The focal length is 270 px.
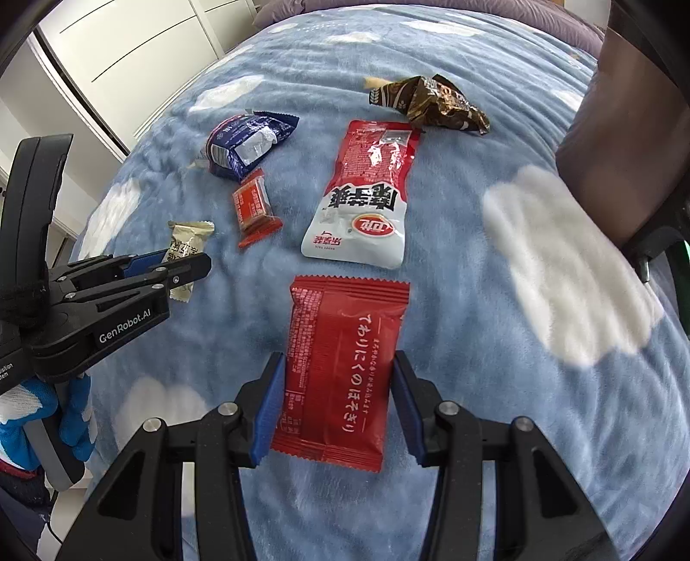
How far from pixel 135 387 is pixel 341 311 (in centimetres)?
18.5

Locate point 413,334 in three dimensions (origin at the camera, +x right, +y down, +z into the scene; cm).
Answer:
(4.1, 2.4, 13.5)

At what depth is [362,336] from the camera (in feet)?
0.368

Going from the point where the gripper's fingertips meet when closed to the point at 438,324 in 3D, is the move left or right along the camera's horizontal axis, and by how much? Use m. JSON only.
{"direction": "right", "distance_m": 0.053}

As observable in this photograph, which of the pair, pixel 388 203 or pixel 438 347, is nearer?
pixel 438 347

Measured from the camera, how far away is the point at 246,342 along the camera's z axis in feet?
0.517

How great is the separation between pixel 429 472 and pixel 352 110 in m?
0.285

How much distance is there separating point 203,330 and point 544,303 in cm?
22.4

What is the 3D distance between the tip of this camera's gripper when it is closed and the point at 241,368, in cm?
6.7

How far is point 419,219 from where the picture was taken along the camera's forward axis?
0.157 m

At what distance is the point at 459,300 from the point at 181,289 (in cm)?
18.2

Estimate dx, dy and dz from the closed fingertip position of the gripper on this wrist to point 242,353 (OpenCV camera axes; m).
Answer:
(-0.060, 0.004, 0.027)

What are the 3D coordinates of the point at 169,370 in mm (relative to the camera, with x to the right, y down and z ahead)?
(-124, 60, 162)

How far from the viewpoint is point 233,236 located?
0.619ft

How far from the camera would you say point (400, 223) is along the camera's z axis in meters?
0.157

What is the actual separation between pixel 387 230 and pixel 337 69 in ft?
0.905

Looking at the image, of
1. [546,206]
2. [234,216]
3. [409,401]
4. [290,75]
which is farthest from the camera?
[290,75]

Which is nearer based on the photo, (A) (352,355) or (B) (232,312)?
(A) (352,355)

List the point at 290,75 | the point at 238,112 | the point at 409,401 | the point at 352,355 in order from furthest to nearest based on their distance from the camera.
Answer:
the point at 290,75 → the point at 238,112 → the point at 352,355 → the point at 409,401

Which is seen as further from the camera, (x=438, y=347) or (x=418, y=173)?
(x=418, y=173)

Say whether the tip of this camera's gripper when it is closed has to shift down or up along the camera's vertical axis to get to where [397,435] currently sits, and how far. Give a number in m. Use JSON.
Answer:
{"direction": "down", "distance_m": 0.039}

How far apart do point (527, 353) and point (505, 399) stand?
1.14 inches

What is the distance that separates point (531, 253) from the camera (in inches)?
5.31

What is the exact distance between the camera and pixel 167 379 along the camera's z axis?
159 mm

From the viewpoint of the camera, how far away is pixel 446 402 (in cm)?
7.6

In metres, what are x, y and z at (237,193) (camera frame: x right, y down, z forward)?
(-0.078, -0.076, 0.191)

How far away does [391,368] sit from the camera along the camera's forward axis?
10.9 cm
